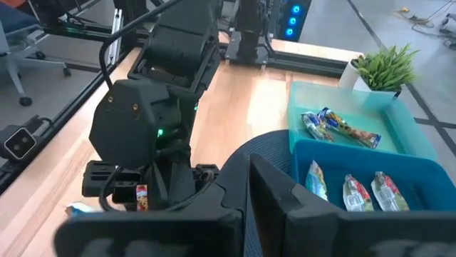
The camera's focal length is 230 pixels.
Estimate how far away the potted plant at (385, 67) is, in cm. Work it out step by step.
Actual span ~ 9.5 cm
Endpoints: (384, 50), (387, 90)
Apparent span = sqrt((387 - 384)**2 + (90 - 50)**2) = 40 px
Distance = focal length * actual span / apparent span = 230 * 9.5 / 40 = 54.6 cm
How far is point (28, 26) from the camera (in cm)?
163.6
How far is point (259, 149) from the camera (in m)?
0.483
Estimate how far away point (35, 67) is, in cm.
195.9
